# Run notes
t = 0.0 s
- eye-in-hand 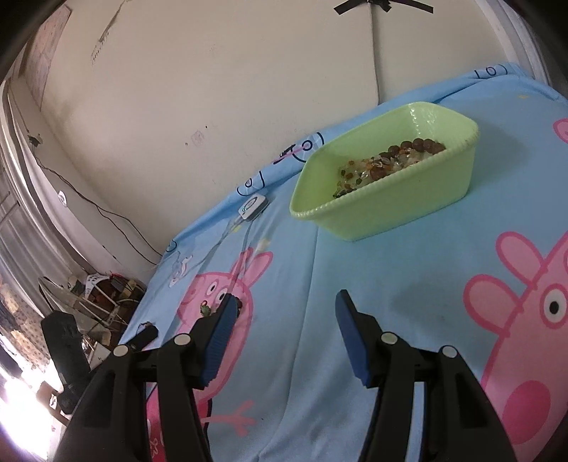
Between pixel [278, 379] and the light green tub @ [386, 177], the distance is 156 millimeters.
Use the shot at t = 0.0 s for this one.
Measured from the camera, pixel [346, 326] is 95 millimeters away.
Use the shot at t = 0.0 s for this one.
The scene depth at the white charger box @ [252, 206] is 423 millimeters.
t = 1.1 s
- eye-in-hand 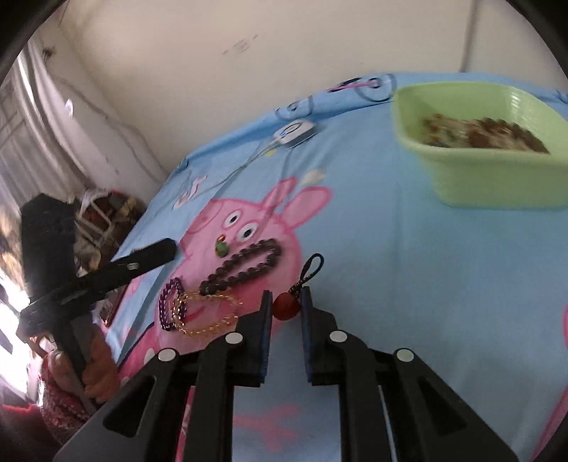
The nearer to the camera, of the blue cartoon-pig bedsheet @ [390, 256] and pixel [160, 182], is the blue cartoon-pig bedsheet @ [390, 256].
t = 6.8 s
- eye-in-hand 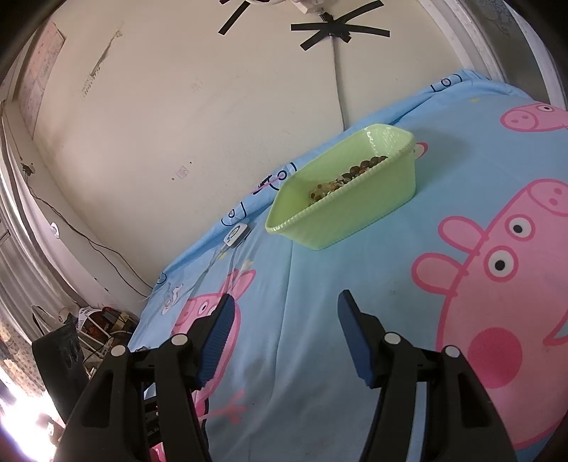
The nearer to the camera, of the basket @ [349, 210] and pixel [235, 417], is pixel [235, 417].
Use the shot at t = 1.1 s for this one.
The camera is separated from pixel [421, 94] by 164 millimeters.
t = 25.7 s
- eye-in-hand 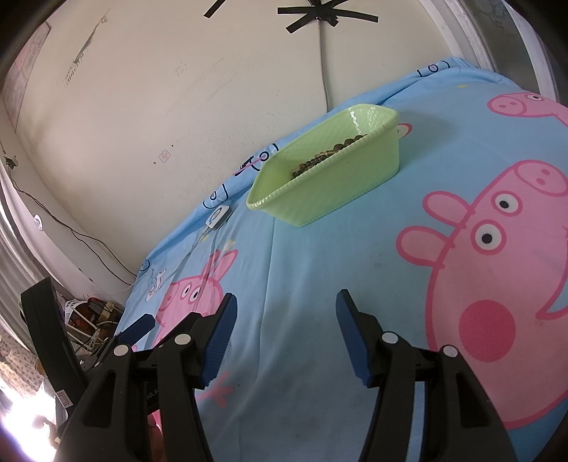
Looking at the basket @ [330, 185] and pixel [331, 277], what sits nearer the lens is pixel [331, 277].
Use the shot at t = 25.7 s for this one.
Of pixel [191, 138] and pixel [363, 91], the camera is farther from pixel [191, 138].
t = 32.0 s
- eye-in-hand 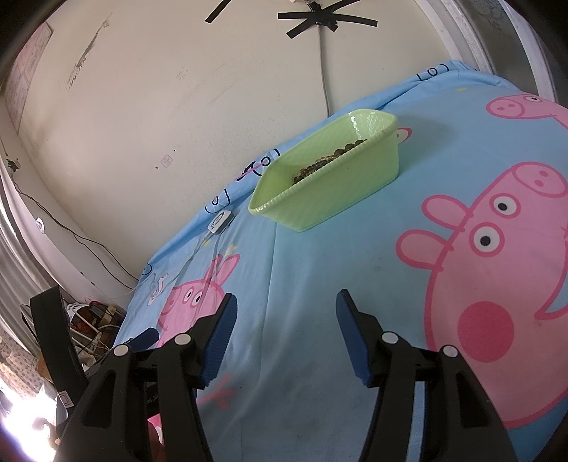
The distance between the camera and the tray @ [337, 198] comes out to 196 millimeters.
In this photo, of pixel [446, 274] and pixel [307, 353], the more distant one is pixel [307, 353].
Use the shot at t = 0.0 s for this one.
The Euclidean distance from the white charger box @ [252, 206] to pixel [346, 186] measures 220 millimeters.
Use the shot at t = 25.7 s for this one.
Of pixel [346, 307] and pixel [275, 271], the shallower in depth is pixel [346, 307].
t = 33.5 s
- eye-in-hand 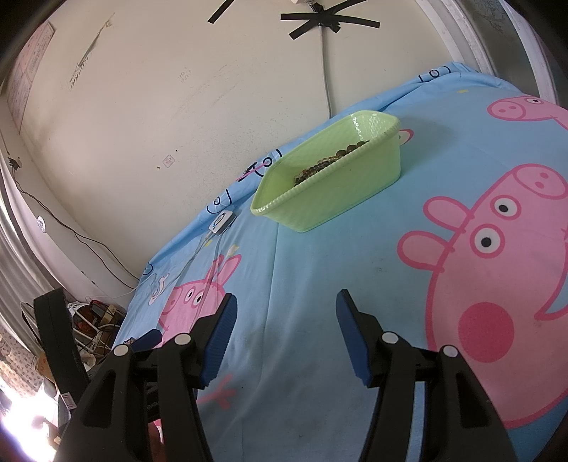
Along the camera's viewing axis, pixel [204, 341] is 80 millimeters out.
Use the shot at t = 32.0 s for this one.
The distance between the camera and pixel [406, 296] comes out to 110 millimeters.
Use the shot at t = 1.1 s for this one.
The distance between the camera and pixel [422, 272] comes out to 104 millimeters.
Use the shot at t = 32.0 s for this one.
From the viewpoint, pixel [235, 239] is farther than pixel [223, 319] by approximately 246 millimeters.
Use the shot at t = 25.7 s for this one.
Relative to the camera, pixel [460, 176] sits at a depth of 127 millimeters.
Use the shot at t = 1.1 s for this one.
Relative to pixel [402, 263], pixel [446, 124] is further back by 43 millimeters.
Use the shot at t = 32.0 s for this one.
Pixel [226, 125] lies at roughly 426 millimeters from the camera.
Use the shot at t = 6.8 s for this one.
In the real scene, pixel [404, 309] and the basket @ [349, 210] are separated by 100 millimeters, point to point.
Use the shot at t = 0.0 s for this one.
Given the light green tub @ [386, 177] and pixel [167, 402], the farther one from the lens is the light green tub @ [386, 177].
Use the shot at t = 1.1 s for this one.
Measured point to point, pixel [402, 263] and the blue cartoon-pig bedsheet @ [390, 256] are 9 millimeters apart.
